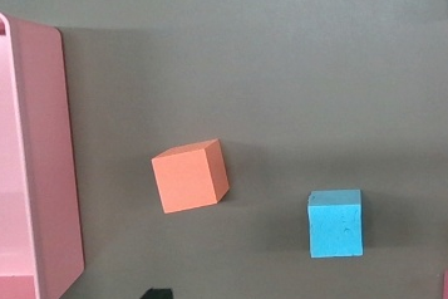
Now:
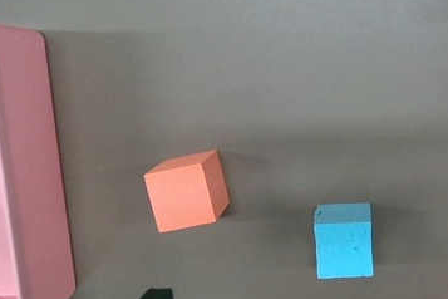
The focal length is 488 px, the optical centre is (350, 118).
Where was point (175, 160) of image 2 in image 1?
[179, 147]
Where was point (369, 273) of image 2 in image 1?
[359, 252]
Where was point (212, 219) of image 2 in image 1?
[214, 201]
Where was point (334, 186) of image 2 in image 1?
[327, 174]
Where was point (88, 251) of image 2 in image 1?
[96, 234]
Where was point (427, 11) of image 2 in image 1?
[413, 12]
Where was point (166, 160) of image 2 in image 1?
[171, 147]
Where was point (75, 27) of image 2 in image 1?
[90, 24]
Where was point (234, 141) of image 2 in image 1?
[234, 131]
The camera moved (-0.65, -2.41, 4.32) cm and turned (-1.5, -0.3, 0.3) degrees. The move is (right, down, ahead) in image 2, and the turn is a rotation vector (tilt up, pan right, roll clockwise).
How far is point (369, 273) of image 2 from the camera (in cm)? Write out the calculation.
Same point in image 1: (359, 252)
Lens distortion: small
With the camera's turn undone = (359, 252) rotated by (1.5, 0.3, -0.3) degrees = (362, 238)
Parallax in y = 238 - 273 = -35 px
Pixels from centre = 238 - 118 = 120 px
Depth = (focal length * move down - pixels from centre * move ahead) / parallax = (488 * (-2.41) - 120 * 4.32) / (-35) = (-1176.08 - 518.4) / (-35) = -1694.48 / (-35) = 48.4 cm
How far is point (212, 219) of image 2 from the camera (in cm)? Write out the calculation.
Same point in image 1: (214, 201)
Lens distortion: small
With the camera's turn undone = (214, 201) rotated by (1.5, 0.3, -0.3) degrees = (218, 188)
Parallax in y = 188 - 219 = -31 px
Pixels from centre = 188 - 118 = 70 px
Depth = (focal length * move down - pixels from centre * move ahead) / parallax = (488 * (-2.41) - 70 * 4.32) / (-31) = (-1176.08 - 302.4) / (-31) = -1478.48 / (-31) = 47.7 cm
